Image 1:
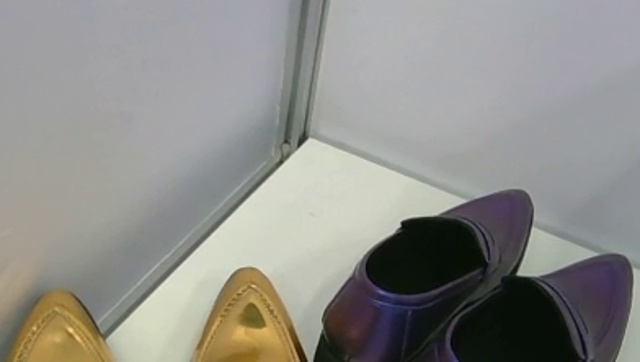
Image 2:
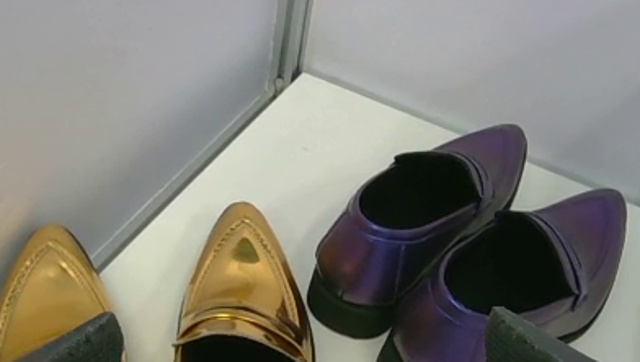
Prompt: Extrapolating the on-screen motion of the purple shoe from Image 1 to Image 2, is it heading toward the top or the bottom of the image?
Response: the top

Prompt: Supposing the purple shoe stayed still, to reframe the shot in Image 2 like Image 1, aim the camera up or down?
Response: up

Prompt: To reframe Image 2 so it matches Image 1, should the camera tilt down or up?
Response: up

